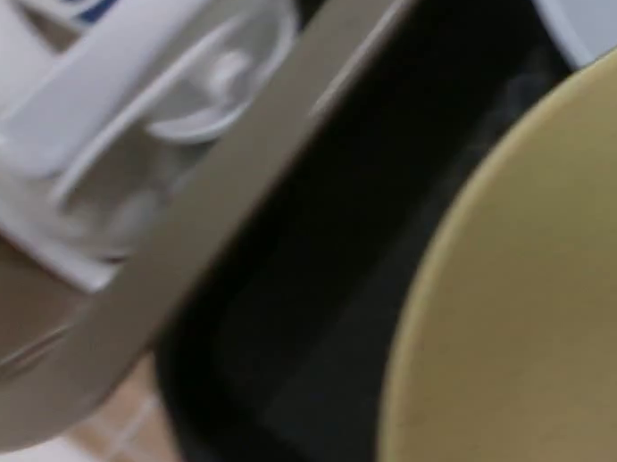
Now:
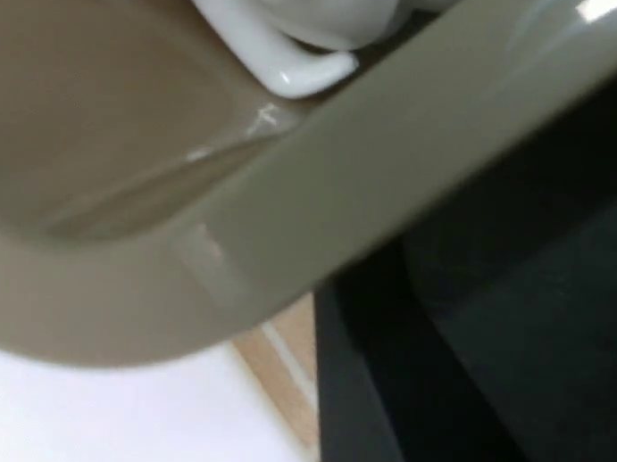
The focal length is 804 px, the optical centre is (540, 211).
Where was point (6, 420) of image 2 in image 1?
out of view
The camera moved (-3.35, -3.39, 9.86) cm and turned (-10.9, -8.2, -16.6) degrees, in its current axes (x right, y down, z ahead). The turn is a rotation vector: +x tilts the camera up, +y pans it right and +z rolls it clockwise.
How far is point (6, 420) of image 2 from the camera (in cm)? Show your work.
Match in image 1: out of view, so can't triangulate
Depth by eye ≈ 18.0 cm
